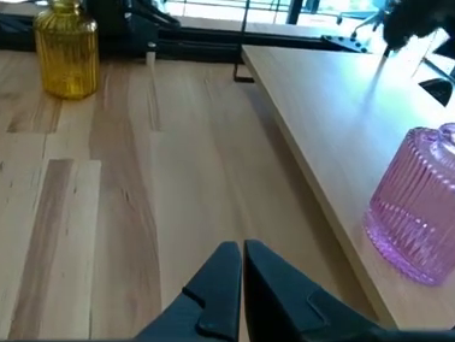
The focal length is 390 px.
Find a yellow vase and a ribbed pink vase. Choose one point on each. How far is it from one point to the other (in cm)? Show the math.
Yellow vase: pixel (64, 25), depth ≈ 37.3 cm
Ribbed pink vase: pixel (443, 196), depth ≈ 19.9 cm
Gap across the image ≈ 30.3 cm
Depth gap = 37.3 - 19.9 = 17.4 cm
Distance = √(gap across the image² + depth gap²) = √(30.3² + 17.4²) = 34.9 cm
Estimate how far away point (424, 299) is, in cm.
22.1
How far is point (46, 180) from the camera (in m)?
0.319
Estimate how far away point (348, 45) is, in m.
0.589
